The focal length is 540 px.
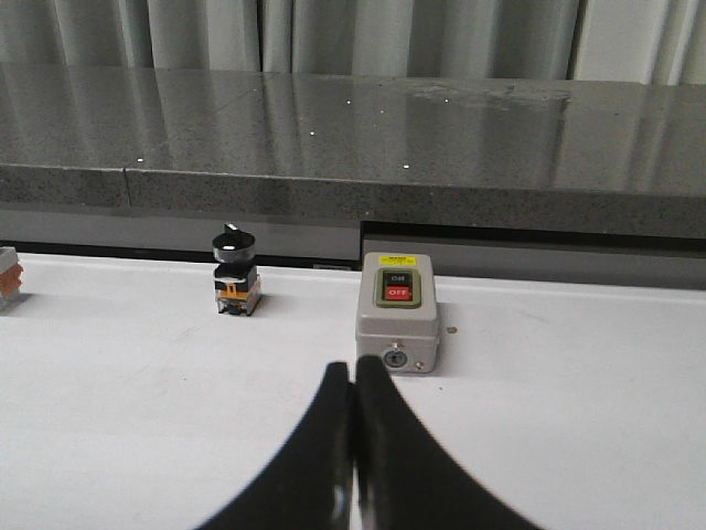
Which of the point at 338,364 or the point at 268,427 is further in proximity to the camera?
the point at 268,427

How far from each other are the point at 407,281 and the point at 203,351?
0.546 ft

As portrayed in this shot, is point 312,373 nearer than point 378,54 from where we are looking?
Yes

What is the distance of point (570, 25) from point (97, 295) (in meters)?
0.920

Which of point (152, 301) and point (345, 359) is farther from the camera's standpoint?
point (152, 301)

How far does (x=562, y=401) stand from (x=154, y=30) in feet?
3.227

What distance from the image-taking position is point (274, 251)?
1.804 ft

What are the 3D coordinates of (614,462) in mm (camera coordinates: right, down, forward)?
(159, 126, 328)

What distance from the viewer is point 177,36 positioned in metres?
1.054

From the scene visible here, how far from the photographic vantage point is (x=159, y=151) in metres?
0.563

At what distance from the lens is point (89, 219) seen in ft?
1.784

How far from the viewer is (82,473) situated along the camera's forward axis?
1.036 feet

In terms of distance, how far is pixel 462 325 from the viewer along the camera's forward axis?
1.497ft

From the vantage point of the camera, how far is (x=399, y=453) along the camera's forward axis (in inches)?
3.02

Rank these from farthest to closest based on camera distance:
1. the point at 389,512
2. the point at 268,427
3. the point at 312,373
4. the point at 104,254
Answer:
1. the point at 104,254
2. the point at 312,373
3. the point at 268,427
4. the point at 389,512

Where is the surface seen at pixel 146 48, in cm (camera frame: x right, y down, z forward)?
(-39.7, -39.9, 107.0)

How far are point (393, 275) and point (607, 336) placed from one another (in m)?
0.183

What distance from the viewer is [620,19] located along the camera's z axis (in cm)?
96.3

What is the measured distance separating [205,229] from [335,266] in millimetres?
134

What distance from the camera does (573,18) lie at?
0.988 metres

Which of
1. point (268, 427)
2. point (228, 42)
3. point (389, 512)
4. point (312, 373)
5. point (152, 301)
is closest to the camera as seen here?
point (389, 512)

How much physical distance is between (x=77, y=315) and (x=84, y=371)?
83mm

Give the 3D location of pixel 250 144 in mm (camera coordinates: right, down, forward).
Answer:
(-108, -118, 595)
